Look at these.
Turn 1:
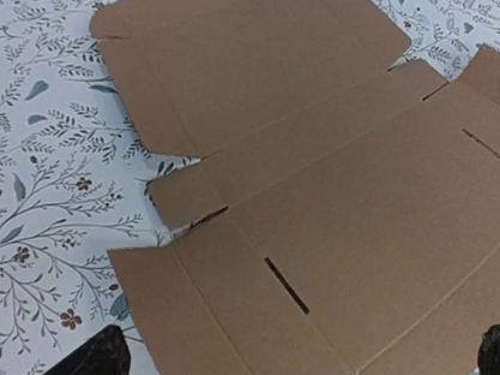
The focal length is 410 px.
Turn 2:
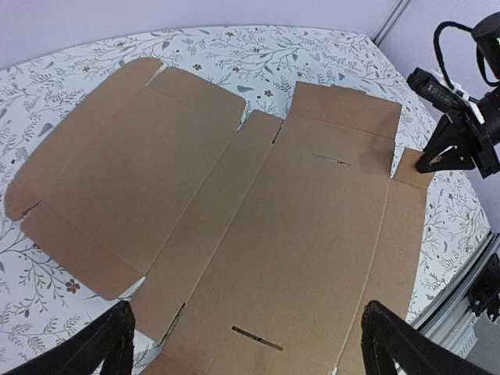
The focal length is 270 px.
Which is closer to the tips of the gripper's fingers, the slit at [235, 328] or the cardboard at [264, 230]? slit
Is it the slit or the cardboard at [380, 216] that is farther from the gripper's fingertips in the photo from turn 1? cardboard
